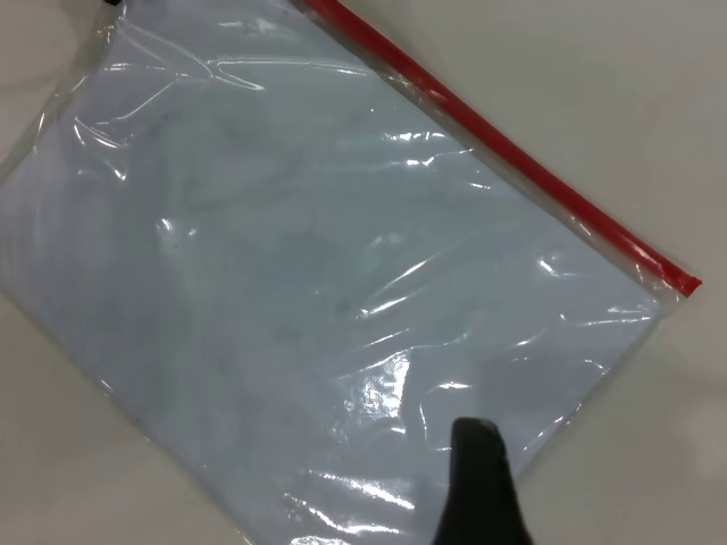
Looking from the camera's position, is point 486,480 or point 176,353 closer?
point 486,480

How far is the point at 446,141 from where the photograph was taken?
35.8cm

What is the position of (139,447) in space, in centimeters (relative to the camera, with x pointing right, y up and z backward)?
(-11.1, -8.7, -35.5)

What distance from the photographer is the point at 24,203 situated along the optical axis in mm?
383

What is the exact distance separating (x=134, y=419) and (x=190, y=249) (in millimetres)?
92

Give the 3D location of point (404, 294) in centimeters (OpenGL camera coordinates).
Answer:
(2.4, -0.8, -34.9)

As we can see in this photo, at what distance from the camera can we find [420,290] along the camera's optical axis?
34.8 centimetres

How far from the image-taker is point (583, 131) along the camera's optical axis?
350 mm

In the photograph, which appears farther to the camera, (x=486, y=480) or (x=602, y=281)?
(x=602, y=281)

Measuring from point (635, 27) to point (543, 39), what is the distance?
4.6 centimetres

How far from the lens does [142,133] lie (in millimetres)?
379

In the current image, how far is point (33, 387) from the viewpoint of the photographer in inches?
14.45

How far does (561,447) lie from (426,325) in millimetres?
86

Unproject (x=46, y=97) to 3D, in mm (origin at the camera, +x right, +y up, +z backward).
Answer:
(-174, 102, -390)

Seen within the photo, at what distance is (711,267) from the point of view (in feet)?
1.095

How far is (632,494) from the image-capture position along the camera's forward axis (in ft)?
1.062

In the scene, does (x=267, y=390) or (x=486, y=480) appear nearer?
(x=486, y=480)

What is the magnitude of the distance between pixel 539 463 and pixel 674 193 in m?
0.147

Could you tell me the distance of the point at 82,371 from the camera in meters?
0.364

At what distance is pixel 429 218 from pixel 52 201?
0.675ft

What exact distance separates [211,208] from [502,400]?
179 millimetres
